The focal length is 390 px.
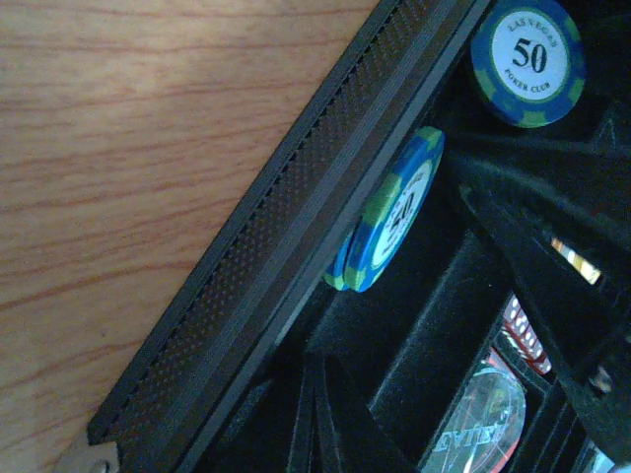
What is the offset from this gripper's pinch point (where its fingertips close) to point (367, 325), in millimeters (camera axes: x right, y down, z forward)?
(15, -10, 13)

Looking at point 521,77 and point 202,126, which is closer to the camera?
point 202,126

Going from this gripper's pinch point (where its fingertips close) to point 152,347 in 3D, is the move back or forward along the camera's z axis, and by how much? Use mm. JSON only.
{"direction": "back", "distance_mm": 18}

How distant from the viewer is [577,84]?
0.113 metres

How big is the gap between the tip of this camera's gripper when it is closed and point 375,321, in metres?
0.025

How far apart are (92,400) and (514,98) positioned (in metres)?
0.128

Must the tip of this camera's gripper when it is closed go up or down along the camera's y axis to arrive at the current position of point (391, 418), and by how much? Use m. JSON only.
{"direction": "down", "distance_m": 0.021}

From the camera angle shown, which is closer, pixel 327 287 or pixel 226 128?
pixel 226 128

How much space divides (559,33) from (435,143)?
6.7 cm

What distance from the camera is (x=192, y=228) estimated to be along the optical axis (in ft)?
0.264

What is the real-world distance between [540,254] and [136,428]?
9.3 centimetres

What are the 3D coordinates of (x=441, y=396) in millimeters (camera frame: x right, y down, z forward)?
(40, 49, 119)

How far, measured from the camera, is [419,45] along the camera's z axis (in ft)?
0.236

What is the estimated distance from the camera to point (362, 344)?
10.9cm

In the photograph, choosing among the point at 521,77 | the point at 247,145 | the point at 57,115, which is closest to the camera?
the point at 57,115

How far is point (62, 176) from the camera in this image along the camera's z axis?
6.4cm

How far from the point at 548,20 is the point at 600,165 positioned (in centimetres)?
7.5

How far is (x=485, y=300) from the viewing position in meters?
0.124

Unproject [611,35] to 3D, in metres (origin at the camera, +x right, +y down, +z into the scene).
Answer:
(0.085, -0.057, 0.108)

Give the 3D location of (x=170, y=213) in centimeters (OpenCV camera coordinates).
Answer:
(-2.8, -0.5, 7.7)

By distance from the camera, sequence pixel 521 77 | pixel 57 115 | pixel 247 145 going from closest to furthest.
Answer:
pixel 57 115, pixel 247 145, pixel 521 77

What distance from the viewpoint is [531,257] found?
92mm

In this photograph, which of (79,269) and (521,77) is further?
(521,77)

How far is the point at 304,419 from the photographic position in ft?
0.224

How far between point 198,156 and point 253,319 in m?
0.037

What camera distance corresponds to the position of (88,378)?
2.94 inches

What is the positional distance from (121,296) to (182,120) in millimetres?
36
